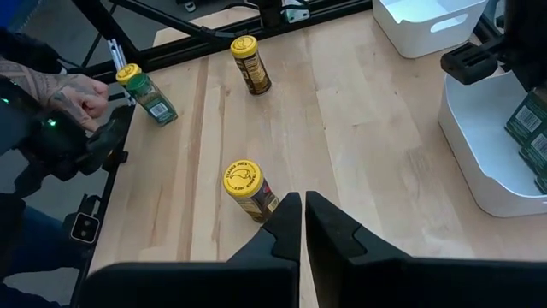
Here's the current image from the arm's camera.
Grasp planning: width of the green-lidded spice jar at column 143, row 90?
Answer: 44 mm
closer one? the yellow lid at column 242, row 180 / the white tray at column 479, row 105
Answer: the yellow lid
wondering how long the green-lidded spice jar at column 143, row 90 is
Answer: 112 mm
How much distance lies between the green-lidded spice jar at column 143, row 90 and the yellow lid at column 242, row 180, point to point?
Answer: 313 mm
